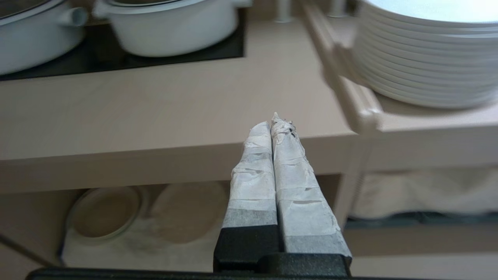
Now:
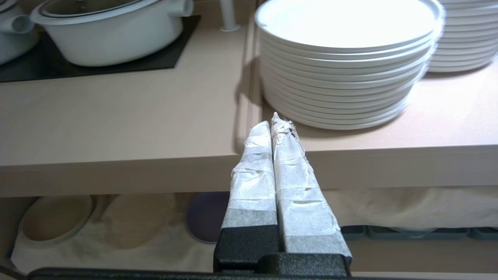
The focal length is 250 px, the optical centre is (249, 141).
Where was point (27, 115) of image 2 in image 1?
[105, 106]
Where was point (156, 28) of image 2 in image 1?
[220, 18]
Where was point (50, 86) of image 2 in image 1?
[117, 78]
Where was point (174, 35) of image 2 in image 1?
[233, 27]
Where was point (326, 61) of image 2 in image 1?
[457, 37]
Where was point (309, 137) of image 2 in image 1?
[415, 116]
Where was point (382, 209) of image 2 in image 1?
[444, 193]
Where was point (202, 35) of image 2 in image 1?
[256, 27]
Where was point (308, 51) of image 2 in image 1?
[438, 28]
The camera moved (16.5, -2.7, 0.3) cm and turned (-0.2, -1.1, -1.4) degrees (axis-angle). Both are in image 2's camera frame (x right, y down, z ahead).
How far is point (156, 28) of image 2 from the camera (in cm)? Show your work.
In image 1: (220, 18)
Lens distortion: small
Without the rotation = (220, 18) rotated by (0.2, 1.1, 1.4) degrees = (228, 17)
Parallax in x = 228 − 156 = 72 px
Pixels from centre = 228 − 249 = -21 px
Depth = (focal length × move right − pixels from centre × move ahead) ÷ parallax = (250 × 16.5 − (-21) × 0.3) ÷ 72 = (4125 − (-6.3)) ÷ 72 = 4131.3 ÷ 72 = 57.4 cm
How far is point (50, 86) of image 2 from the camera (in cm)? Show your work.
In image 1: (117, 78)
Lens distortion: small
Without the rotation = (117, 78) rotated by (0.2, 1.1, 1.4) degrees = (125, 75)
Parallax in x = 125 − 50 = 75 px
Pixels from centre = 125 − 249 = -124 px
Depth = (focal length × move right − pixels from centre × move ahead) ÷ parallax = (250 × 16.5 − (-124) × 0.3) ÷ 75 = (4125 − (-37.2)) ÷ 75 = 4162.2 ÷ 75 = 55.5 cm
